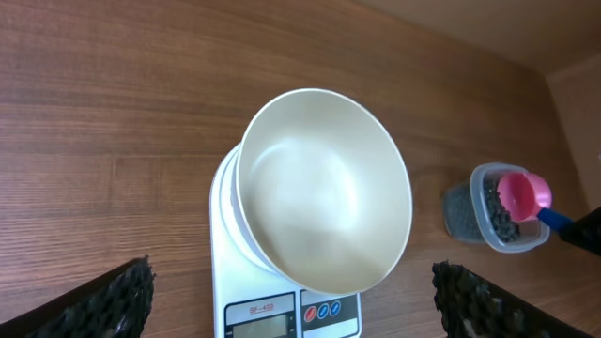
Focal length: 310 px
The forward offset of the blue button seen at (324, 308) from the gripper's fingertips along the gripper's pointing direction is 14 centimetres.
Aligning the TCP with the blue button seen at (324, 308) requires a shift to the right.
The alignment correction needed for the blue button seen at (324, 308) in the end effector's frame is 2 centimetres right and 18 centimetres down.
